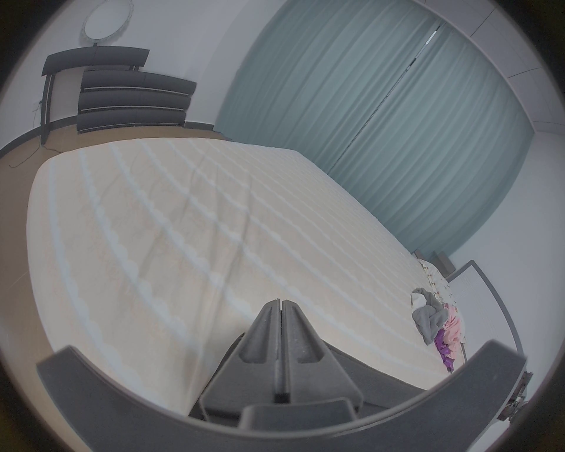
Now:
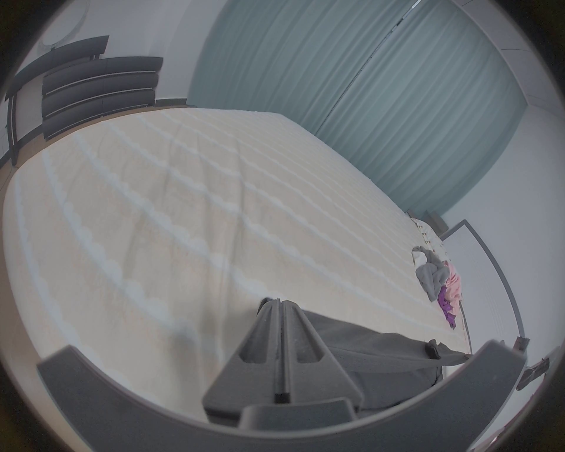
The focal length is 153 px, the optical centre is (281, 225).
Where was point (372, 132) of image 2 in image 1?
[382, 173]
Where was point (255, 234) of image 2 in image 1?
[251, 262]
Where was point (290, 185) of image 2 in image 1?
[291, 222]
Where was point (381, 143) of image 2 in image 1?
[391, 184]
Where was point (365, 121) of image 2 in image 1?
[376, 162]
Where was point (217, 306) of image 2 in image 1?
[207, 314]
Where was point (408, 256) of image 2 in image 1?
[406, 297]
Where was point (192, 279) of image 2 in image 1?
[192, 289]
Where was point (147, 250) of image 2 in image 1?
[161, 259]
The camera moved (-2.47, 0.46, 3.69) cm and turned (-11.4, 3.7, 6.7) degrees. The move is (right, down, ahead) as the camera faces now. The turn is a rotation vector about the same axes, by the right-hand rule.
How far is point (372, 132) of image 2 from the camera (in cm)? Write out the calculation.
In image 1: (382, 173)
Lens distortion: too large to triangulate
Depth ≈ 111.7 cm
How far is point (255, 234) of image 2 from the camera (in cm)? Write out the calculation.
In image 1: (251, 262)
Lens distortion: small
Without the rotation = (251, 262) rotated by (11.4, -3.7, -6.7) degrees = (244, 235)
Shift in x = 244 − 255 = -11 px
Pixels from centre = 244 − 281 = -37 px
Depth = (focal length × move right − pixels from centre × move ahead) / shift = (153 × (-2.47) − (-37) × 3.69) / (-11) = (-377.91 − (-136.53)) / (-11) = -241.38 / (-11) = 21.9 cm
